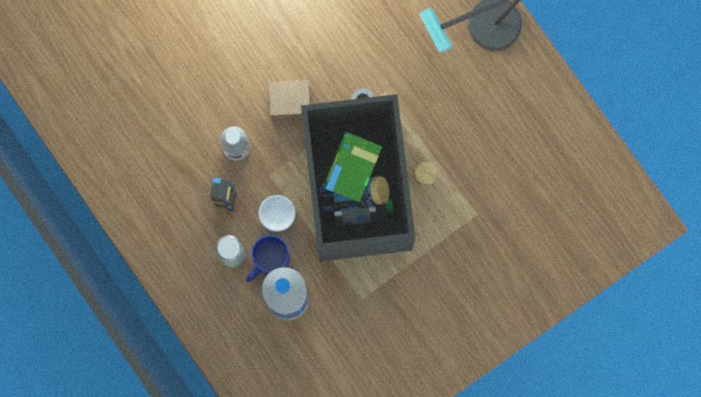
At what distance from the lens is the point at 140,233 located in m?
4.23

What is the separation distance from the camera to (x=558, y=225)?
4.23m

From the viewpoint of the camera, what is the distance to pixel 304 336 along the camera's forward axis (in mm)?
4199

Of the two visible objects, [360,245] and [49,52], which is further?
[49,52]

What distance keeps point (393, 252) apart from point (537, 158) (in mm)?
374

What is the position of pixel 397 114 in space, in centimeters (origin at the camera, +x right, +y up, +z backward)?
(9.6, 17.2, -404.3)

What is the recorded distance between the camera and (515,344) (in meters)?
4.20

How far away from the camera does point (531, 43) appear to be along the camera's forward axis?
4.29 m

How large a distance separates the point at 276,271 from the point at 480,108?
62.4 cm

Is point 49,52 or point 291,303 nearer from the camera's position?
point 291,303

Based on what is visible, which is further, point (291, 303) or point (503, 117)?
point (503, 117)

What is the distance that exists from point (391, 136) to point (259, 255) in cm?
38.2

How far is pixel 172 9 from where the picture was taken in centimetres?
430.1

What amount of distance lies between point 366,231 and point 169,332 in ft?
3.51

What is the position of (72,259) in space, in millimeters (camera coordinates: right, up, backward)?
(-571, -125, -4049)

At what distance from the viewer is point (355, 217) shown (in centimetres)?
418.0

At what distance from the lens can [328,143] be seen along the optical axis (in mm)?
4255
